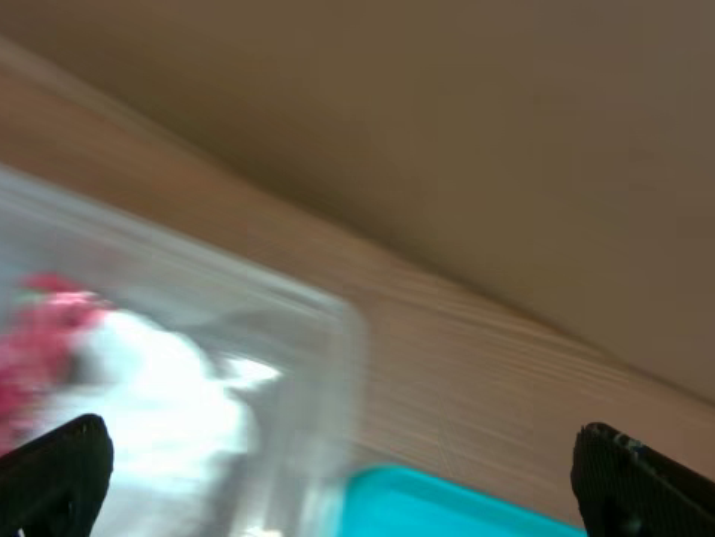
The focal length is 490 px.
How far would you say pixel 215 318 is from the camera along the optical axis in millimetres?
335

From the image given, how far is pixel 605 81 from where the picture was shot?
25.3 cm

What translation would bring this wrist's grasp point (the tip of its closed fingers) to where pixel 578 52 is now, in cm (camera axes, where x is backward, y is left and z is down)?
(-15.1, -11.5, -14.3)

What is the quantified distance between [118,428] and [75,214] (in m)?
0.156

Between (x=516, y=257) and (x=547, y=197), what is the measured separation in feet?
0.233

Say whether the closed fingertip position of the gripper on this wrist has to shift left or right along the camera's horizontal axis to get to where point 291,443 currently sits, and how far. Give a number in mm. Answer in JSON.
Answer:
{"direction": "left", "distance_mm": 40}

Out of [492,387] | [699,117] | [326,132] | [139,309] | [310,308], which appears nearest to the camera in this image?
[699,117]

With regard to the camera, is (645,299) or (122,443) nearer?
(122,443)

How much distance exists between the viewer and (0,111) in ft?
1.140

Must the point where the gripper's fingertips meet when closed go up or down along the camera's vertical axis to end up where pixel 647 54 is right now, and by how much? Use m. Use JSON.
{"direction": "up", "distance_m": 0.138}

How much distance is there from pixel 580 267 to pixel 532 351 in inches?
3.82

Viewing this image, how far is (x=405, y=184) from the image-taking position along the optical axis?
0.357 meters

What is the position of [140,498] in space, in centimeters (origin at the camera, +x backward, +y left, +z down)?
(-26.0, 11.9, 12.6)

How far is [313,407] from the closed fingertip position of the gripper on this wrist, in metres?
0.244

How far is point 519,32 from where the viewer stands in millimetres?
245

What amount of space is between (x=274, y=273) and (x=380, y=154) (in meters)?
0.121

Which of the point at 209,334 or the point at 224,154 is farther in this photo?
the point at 224,154

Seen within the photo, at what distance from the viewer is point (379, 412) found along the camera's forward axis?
0.358 meters

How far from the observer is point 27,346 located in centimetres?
27.2

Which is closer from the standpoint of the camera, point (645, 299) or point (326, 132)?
point (326, 132)

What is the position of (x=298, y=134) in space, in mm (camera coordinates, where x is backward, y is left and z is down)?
(-346, 42, -95)

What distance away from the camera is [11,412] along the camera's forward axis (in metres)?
0.252

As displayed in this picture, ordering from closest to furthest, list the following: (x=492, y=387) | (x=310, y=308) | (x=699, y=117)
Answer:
(x=699, y=117)
(x=310, y=308)
(x=492, y=387)

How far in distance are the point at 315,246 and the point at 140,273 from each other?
137mm

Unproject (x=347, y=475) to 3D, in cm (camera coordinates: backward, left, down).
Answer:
(-32.6, 0.7, 13.9)

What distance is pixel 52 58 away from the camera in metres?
0.356

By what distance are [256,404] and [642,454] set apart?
273mm
